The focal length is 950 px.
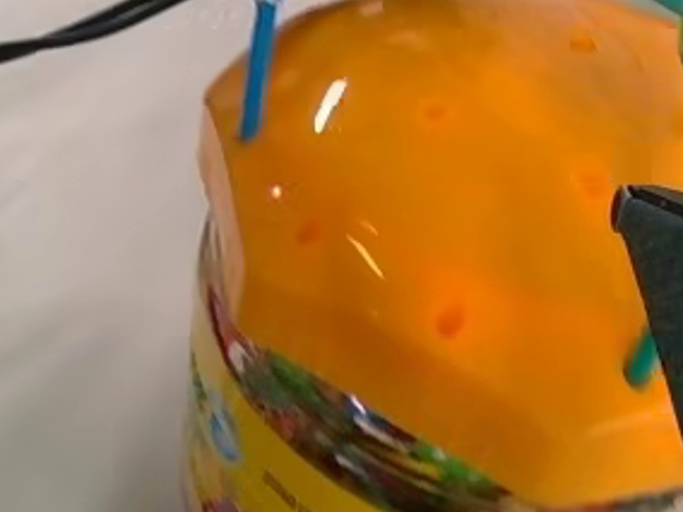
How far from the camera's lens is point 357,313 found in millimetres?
167

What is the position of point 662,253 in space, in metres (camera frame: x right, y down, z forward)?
(0.032, 0.000, 0.100)

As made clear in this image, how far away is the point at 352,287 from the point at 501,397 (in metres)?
0.031

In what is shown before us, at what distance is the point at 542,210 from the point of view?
6.60 inches

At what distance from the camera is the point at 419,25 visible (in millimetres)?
200

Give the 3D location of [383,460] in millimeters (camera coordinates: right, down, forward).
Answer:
(7, 36, 177)

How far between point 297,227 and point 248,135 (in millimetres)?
26

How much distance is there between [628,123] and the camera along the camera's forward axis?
17.9cm

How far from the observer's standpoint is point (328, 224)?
0.573 feet

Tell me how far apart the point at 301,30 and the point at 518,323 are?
8.5 centimetres

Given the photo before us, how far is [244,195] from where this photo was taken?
0.186 m

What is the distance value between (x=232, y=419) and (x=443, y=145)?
3.00 inches

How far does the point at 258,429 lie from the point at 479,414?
5.4 cm

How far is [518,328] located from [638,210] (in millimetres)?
56

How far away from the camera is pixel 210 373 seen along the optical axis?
21.7cm

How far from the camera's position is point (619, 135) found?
6.96 inches

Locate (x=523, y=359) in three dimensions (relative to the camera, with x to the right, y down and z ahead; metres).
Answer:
(0.029, 0.016, 0.159)

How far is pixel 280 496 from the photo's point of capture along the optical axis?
0.201 m
